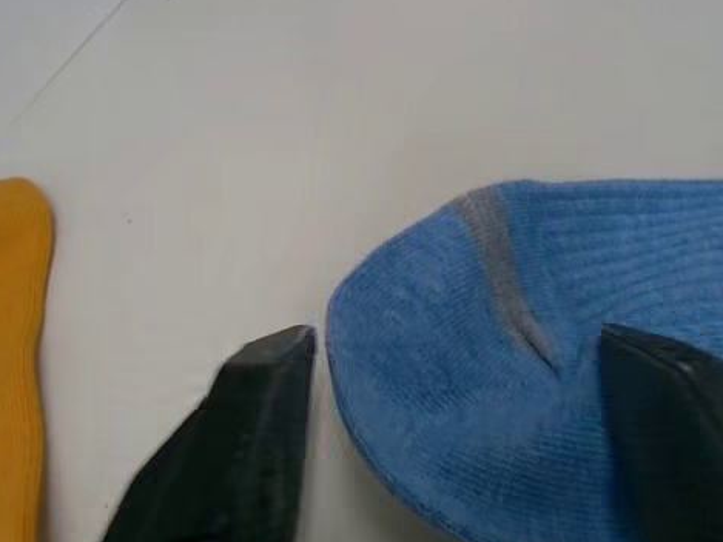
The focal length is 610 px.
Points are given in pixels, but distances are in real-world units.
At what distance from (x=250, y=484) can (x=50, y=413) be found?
0.08 meters

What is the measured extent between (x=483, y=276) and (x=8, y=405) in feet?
0.32

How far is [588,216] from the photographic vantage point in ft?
0.39

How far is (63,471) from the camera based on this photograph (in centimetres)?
11.7

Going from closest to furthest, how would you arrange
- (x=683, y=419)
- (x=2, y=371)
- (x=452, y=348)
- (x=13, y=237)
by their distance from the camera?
(x=683, y=419), (x=452, y=348), (x=2, y=371), (x=13, y=237)

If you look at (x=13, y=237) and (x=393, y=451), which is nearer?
(x=393, y=451)

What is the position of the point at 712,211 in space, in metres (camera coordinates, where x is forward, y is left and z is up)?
(0.114, -0.069, 0.012)

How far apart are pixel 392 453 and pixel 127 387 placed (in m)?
0.07

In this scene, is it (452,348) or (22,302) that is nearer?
(452,348)

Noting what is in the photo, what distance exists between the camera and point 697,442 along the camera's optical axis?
6.4 cm

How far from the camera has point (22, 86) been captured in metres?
0.23

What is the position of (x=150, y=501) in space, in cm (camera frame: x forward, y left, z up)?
(6.2, 2.1, -2.3)

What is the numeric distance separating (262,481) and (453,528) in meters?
0.03

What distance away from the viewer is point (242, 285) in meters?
0.14

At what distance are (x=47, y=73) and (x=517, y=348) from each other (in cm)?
21.1

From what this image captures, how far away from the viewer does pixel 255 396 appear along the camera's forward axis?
0.237 feet

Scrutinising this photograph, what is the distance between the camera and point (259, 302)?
0.437 feet

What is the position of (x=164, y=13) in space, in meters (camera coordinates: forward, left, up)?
(0.241, 0.075, 0.099)

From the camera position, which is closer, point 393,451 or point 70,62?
point 393,451

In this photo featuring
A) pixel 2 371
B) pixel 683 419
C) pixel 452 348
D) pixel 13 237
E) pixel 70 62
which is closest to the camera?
pixel 683 419

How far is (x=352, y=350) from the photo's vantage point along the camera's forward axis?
0.10 metres

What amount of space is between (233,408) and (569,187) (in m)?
0.08

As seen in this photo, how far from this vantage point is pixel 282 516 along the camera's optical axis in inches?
2.88
